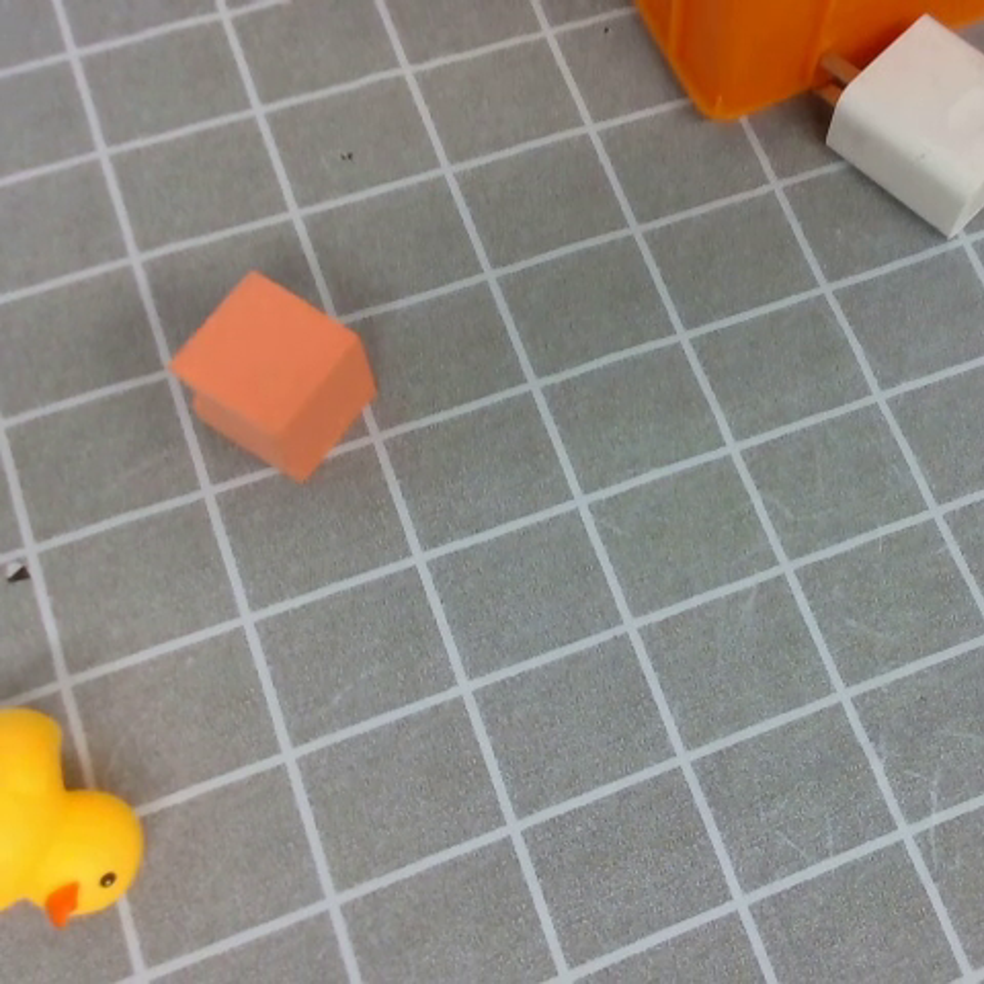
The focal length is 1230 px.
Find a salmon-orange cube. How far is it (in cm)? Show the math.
Position in the image: (279, 378)
Edges: (207, 319), (345, 429)
Size in the image = √((345 − 207)² + (429 − 319)²) = 176 px
Physical size ≈ 4.8 cm
Depth = focal length × physical size / size in the image = 1230 × 4.8 / 176 = 33.5 cm
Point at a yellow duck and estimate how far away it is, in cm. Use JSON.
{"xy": [70, 845], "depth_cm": 29.4}
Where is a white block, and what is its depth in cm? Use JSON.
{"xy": [935, 124], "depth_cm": 40.6}
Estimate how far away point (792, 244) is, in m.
0.419
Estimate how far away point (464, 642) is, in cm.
36.2
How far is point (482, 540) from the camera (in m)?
0.374
